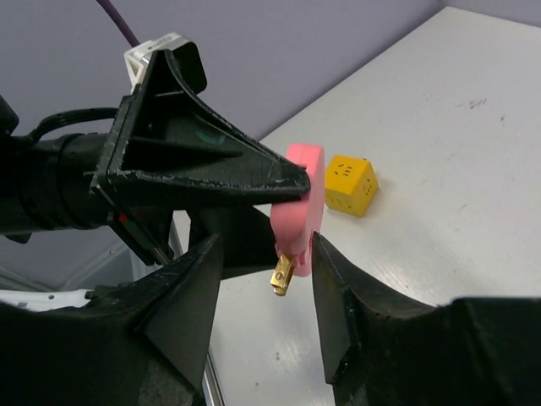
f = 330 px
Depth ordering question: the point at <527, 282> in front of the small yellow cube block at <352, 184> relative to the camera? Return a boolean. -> true
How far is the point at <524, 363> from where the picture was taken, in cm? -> 3.0
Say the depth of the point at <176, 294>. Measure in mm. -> 84
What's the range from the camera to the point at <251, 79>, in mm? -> 606
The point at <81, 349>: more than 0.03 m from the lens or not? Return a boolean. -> true
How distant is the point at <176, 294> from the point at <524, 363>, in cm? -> 7.3
